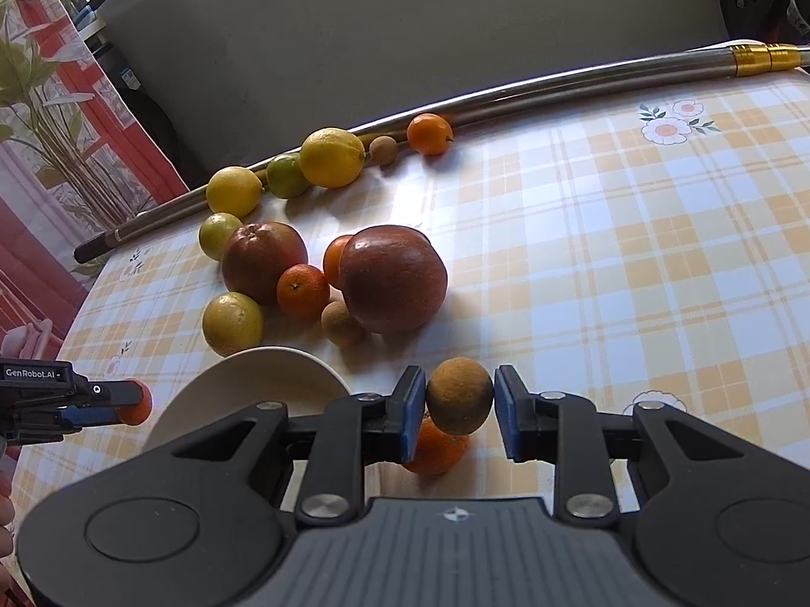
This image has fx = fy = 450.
A gripper closing on the mandarin needs an opening of about 4.2 cm.
Comparing the long metal pole with the white plate, the nearer to the camera is the white plate.
Measured from the camera, the closer of the small brown round fruit and the mandarin is the small brown round fruit.
